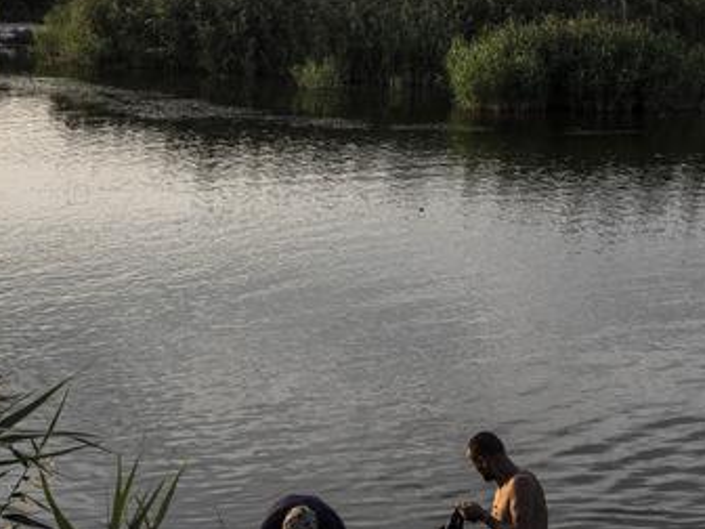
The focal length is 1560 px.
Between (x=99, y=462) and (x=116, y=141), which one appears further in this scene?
(x=116, y=141)

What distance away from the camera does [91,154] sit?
88.3ft

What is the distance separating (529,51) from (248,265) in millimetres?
15011

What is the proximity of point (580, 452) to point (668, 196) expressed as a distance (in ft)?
37.1

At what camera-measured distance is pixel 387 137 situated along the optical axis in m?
29.3

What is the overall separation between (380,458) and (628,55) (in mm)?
21534

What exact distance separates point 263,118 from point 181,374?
679 inches

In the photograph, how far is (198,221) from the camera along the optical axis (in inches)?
851

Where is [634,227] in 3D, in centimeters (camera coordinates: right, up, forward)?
(389, 52, 2186)

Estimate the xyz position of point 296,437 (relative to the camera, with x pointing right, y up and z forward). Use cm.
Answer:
(-48, -145, 1331)

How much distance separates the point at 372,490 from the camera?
12.3 meters

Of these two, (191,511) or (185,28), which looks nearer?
(191,511)

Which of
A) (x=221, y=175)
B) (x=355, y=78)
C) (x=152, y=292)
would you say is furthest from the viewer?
(x=355, y=78)

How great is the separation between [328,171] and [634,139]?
662cm

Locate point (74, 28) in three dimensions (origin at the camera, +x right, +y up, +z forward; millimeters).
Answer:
(-7726, 6549, 42711)

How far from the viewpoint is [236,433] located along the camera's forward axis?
1336 centimetres

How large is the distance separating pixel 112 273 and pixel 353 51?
64.8ft

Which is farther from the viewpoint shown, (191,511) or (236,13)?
(236,13)

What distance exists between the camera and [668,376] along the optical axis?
50.4 feet

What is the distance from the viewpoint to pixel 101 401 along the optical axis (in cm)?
1393

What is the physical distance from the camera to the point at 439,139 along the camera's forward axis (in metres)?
29.1

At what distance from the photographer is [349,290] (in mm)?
18152

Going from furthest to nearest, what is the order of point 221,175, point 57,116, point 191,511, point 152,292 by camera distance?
1. point 57,116
2. point 221,175
3. point 152,292
4. point 191,511
